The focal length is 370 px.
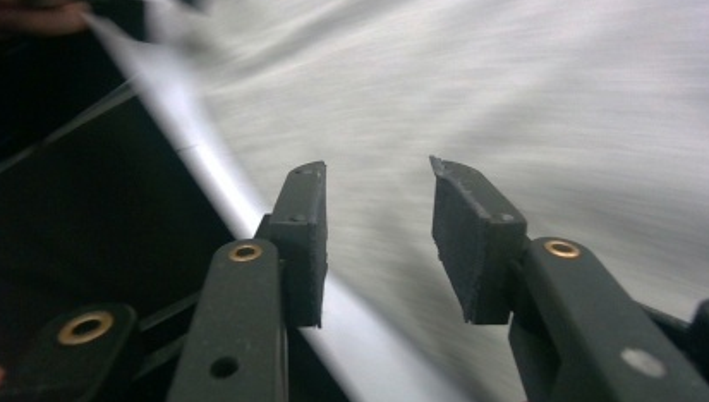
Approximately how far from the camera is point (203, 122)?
0.656 feet

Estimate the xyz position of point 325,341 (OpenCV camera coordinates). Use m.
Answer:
(-0.010, 0.047, 0.126)

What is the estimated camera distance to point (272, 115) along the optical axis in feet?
0.62

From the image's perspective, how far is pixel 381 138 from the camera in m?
0.17

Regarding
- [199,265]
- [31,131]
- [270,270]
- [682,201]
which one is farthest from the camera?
[31,131]

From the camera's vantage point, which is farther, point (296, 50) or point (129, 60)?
point (129, 60)

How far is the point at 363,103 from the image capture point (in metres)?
0.18

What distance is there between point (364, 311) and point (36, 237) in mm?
177

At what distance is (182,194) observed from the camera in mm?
176

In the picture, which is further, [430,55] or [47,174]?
[47,174]

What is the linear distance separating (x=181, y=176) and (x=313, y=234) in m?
0.14

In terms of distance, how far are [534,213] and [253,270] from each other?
0.351 feet

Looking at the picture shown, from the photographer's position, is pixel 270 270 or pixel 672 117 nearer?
pixel 270 270

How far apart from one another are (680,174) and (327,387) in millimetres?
142

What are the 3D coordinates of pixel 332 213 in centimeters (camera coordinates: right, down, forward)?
(-0.9, 0.5, 15.1)

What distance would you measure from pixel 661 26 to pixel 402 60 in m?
0.12

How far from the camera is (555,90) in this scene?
162 mm

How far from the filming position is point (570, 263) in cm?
6.9

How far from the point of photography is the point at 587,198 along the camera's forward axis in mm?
133

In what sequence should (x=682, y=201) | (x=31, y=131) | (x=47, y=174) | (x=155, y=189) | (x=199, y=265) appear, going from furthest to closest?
1. (x=31, y=131)
2. (x=47, y=174)
3. (x=155, y=189)
4. (x=199, y=265)
5. (x=682, y=201)

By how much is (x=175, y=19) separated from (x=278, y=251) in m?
0.27

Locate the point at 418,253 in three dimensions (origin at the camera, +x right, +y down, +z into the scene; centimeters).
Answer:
(2.3, 1.9, 13.4)

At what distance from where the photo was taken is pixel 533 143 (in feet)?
0.49
